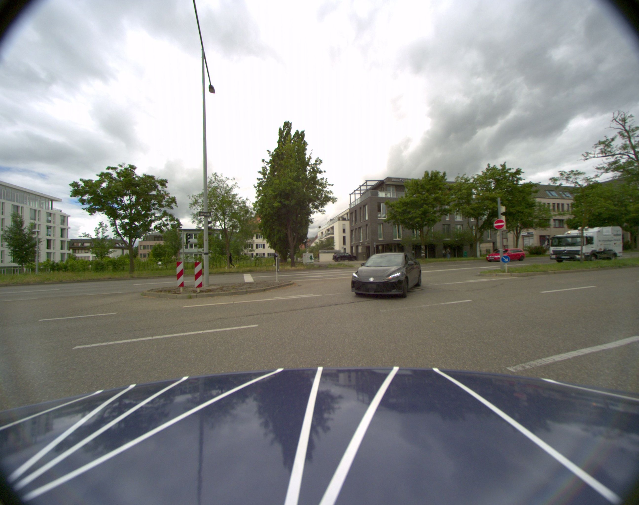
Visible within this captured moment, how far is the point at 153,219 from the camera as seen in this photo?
65.6ft

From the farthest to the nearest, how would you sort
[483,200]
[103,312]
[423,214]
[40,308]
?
[483,200], [423,214], [40,308], [103,312]

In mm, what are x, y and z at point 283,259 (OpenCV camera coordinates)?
(-5838, 634, 35138)

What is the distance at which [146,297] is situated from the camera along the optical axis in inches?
355

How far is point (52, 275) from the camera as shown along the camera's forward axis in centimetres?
1677

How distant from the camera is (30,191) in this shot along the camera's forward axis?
5446 centimetres

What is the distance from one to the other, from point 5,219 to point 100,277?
63106mm

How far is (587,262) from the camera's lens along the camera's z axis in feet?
55.6

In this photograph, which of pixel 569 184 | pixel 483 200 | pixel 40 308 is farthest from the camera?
pixel 483 200

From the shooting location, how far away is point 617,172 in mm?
17817

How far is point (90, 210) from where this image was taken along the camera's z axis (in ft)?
51.6

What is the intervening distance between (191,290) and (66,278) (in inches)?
497

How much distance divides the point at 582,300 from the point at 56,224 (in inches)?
3807

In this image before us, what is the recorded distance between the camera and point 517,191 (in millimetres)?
26291

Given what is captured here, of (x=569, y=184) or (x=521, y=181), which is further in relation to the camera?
(x=521, y=181)

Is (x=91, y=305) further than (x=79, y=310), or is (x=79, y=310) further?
(x=91, y=305)

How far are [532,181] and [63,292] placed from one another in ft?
133

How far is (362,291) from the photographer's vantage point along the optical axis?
864 centimetres

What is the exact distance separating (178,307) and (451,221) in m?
43.4

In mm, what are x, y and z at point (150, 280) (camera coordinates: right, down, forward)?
(-12055, 1790, 15852)

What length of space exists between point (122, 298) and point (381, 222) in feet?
111

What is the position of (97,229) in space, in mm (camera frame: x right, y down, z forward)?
(-25947, -2908, 26063)

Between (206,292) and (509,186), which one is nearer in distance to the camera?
(206,292)
